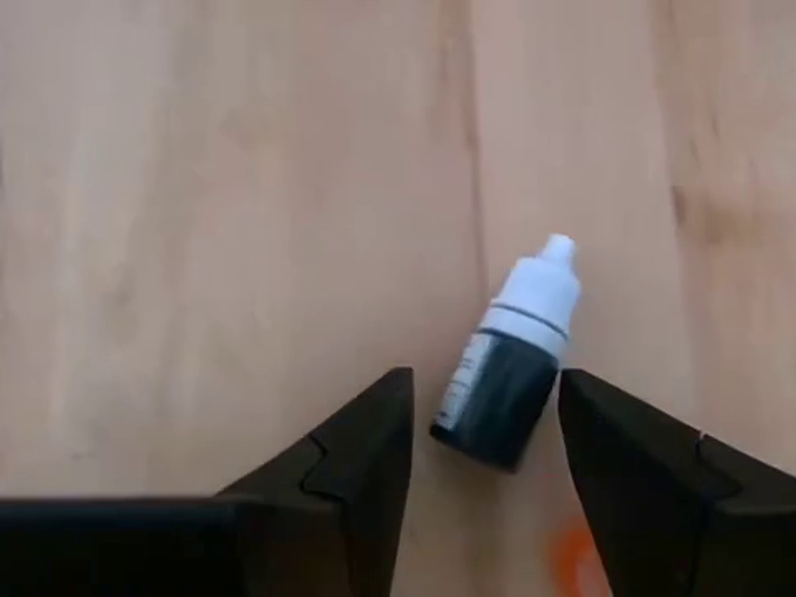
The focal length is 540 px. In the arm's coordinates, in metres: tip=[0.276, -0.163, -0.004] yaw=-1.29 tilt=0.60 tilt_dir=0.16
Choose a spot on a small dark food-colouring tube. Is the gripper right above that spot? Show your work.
Small dark food-colouring tube: pixel (506, 373)
Where the gripper would land: (490, 396)
Error right in the picture ≈ 0.002 m
Error up in the picture ≈ 0.004 m
Picture right, in the arm's axes = (cos(yaw), sin(yaw)) = (cos(-1.29), sin(-1.29)) = (0.277, -0.961)
Picture up, in the arm's axes = (-sin(yaw), cos(yaw)) = (0.961, 0.277)
Move = error right × picture right + error up × picture up = 0.002 × (0.277, -0.961) + 0.004 × (0.961, 0.277) = (0.004, -0.001) m
Target = tip + move = (0.276, -0.163) + (0.004, -0.001) = (0.280, -0.164) m
Length of the move = √(0.004² + (-0.001)²) = 0.004 m
Lined up (within 0.02 m)? 0.004 < 0.02, so yes
